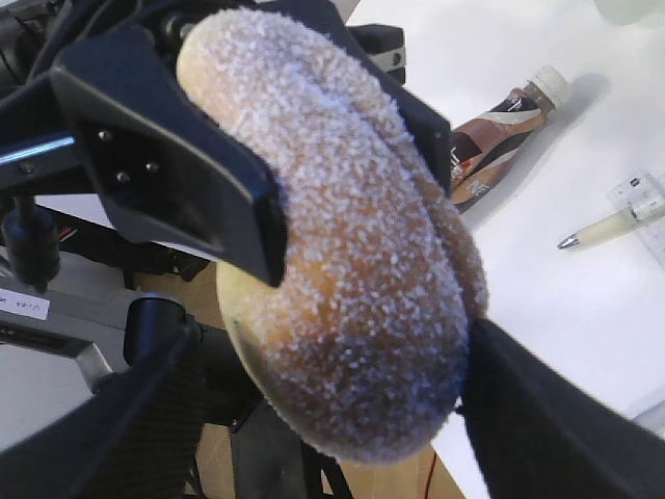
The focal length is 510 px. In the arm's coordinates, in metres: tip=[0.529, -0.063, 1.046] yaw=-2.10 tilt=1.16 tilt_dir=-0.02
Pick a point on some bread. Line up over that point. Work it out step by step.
Bread: at (354, 347)
Spot straight below the gripper: (329, 336)
Gap right in the picture: about 0.019 m
Gap up in the picture: about -0.009 m
Picture right, in the arm's axes = (cos(yaw), sin(yaw)) = (cos(-2.10), sin(-2.10)) = (-0.505, -0.863)
Picture up, in the arm's axes = (-sin(yaw), cos(yaw)) = (0.863, -0.505)
Move = gap right * picture right + gap up * picture up = 0.019 * (-0.505, -0.863) + (-0.009) * (0.863, -0.505) = (-0.017, -0.012) m
Goal = tip + move = (0.529, -0.063) + (-0.017, -0.012) = (0.512, -0.075) m
Length of the move = sqrt((-0.017)^2 + (-0.012)^2) = 0.021 m
Lined up to begin with (within 0.02 m)? 0.021 >= 0.02, so no
